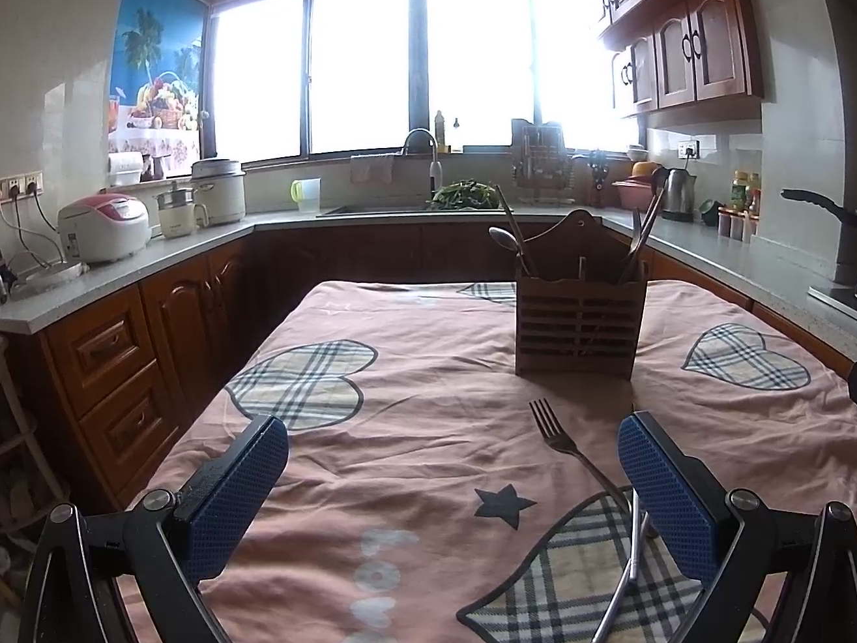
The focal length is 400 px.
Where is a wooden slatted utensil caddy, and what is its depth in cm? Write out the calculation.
Location: (571, 323)
Edge pixels: (578, 371), (584, 210)
Size in pixels = sqrt((584 - 578)^2 + (371 - 210)^2) = 161 px
True size ≈ 19.1 cm
Distance = focal length * true size / size in pixels = 400 * 19.1 / 161 = 47.5 cm
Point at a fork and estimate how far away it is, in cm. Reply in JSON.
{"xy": [557, 437], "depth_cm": 34.1}
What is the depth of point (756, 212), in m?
1.033
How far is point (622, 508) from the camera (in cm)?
25.0
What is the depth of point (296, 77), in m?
2.012
